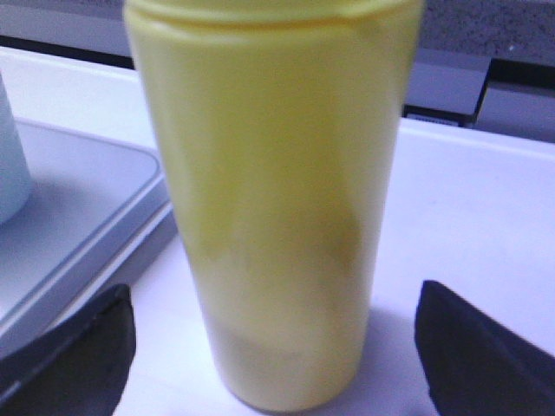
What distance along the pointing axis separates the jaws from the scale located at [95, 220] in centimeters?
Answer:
8.0
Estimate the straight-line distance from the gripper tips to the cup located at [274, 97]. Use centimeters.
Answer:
6.5
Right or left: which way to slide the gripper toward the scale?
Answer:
left
